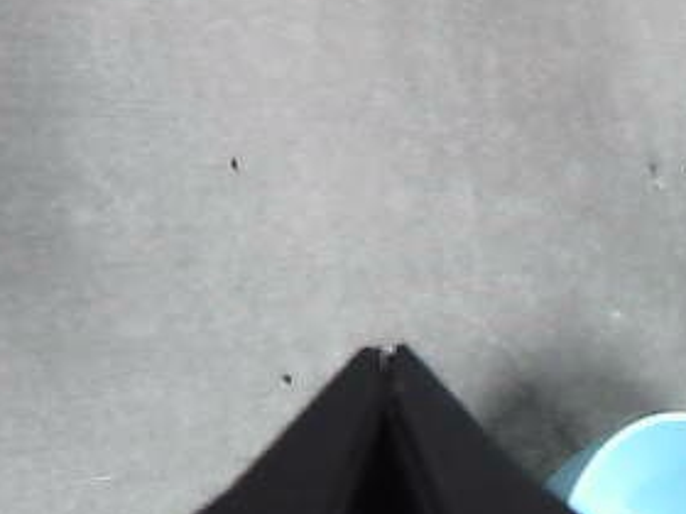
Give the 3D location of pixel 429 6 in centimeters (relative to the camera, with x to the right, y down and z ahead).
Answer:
(3.4, -9.9, 42.9)

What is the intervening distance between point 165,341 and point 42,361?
0.122 ft

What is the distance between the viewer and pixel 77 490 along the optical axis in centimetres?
32.5

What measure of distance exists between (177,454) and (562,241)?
0.574 ft

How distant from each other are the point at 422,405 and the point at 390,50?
316 millimetres

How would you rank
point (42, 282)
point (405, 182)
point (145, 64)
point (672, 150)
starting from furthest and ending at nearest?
1. point (672, 150)
2. point (405, 182)
3. point (145, 64)
4. point (42, 282)

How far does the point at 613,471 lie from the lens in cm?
38.2

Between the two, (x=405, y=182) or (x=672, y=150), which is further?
(x=672, y=150)

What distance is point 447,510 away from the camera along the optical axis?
0.302ft

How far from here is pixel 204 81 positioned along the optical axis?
1.229 feet

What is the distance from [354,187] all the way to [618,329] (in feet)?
0.407

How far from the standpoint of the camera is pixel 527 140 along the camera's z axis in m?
0.436

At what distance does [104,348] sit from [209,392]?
0.035m

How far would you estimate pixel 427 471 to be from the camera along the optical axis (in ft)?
0.326

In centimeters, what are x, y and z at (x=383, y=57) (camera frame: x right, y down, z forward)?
(1.5, -7.5, 41.2)

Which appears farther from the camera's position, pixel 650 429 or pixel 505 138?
pixel 505 138

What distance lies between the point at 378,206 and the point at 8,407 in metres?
0.143

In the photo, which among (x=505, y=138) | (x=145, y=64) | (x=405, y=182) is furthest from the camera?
(x=505, y=138)

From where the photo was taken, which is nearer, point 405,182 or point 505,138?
point 405,182

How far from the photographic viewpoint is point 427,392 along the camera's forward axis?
0.117 metres

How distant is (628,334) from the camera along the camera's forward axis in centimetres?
43.7

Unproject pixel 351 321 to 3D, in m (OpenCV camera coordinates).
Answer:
(0.003, 0.022, 0.379)

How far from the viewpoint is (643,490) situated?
401 millimetres
